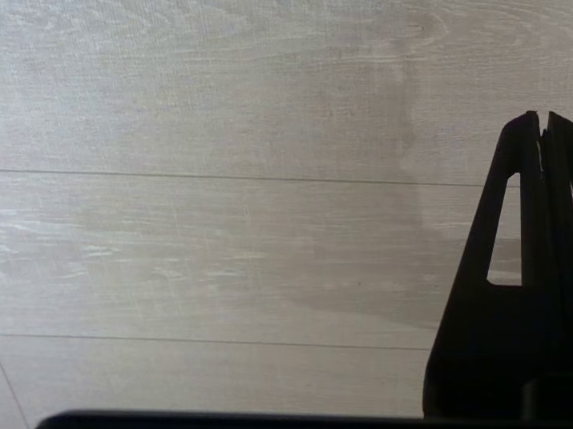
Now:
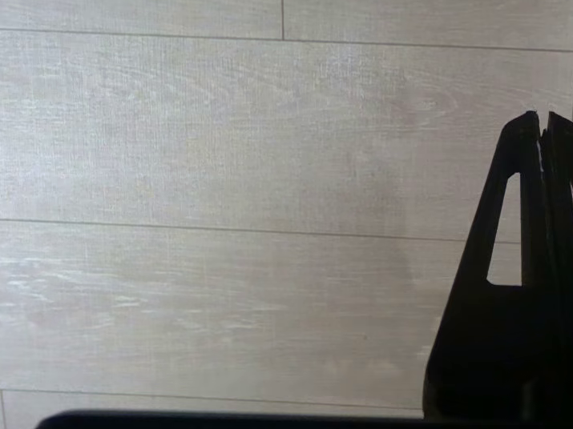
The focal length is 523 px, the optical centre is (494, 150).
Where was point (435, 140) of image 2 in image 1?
[423, 73]
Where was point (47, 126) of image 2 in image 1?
out of view
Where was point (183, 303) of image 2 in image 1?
[159, 252]
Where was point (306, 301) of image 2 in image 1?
[291, 249]
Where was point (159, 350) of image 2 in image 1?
[141, 298]
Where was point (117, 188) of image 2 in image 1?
[58, 133]
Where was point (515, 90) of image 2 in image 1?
[519, 11]
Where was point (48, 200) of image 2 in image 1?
out of view
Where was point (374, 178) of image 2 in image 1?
[354, 117]
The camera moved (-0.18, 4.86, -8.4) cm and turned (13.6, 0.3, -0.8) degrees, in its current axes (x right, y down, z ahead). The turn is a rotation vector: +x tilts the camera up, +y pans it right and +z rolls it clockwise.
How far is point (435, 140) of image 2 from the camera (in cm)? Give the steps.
Match in image 1: (423, 73)
Lens distortion: small
Corrected for the turn = (423, 73) rotated by (-13.6, -0.3, 0.8) degrees = (421, 197)
Disparity in y = 197 - 140 = 57 px
Pixels from centre = 197 - 150 = 47 px
Depth = (focal length · move down - pixels from centre · move ahead) / disparity = (523 · 4.86 - 47 · (-8.4)) / 57 = (2541.78 - (-394.8)) / 57 = 2936.58 / 57 = 51.5 cm
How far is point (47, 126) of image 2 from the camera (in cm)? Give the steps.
Match in image 1: out of view, so can't triangulate
Depth by eye ≈ 52.7 cm
